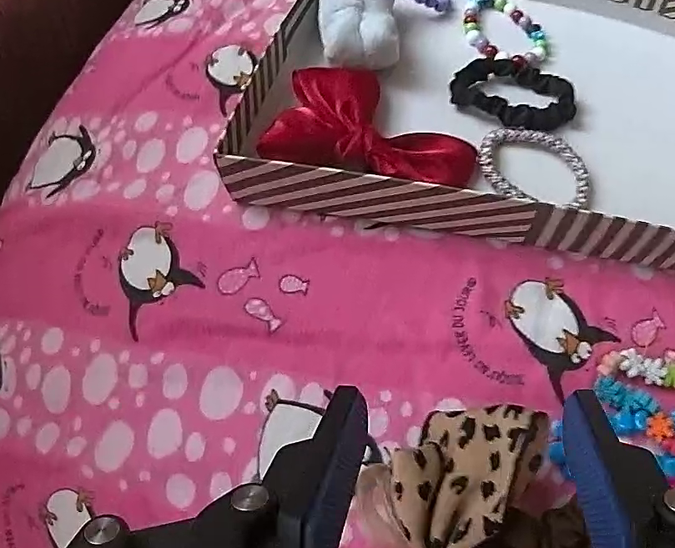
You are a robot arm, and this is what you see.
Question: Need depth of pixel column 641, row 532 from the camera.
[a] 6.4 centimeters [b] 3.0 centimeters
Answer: [a] 6.4 centimeters

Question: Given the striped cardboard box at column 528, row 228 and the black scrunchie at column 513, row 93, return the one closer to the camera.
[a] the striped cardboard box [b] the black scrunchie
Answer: [a] the striped cardboard box

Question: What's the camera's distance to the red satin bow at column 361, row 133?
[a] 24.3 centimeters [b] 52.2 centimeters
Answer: [a] 24.3 centimeters

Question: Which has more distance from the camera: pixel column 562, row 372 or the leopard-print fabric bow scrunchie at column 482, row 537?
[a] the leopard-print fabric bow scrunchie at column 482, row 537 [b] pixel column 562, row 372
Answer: [b] pixel column 562, row 372

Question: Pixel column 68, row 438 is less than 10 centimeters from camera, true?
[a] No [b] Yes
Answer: [a] No

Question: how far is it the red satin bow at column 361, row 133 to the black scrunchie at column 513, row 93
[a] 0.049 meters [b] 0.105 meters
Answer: [b] 0.105 meters

